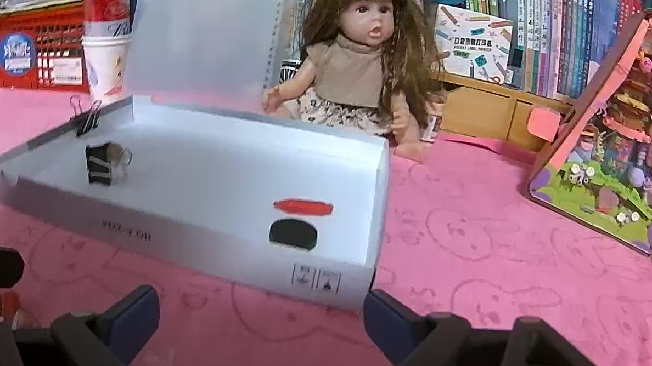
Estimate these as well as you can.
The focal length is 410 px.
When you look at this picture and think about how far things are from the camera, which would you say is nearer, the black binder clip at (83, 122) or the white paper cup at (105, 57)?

The black binder clip.

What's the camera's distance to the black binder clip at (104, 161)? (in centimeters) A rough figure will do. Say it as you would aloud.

Thirty-two centimetres.

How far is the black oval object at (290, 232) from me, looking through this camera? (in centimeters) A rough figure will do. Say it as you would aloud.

Twenty-eight centimetres.

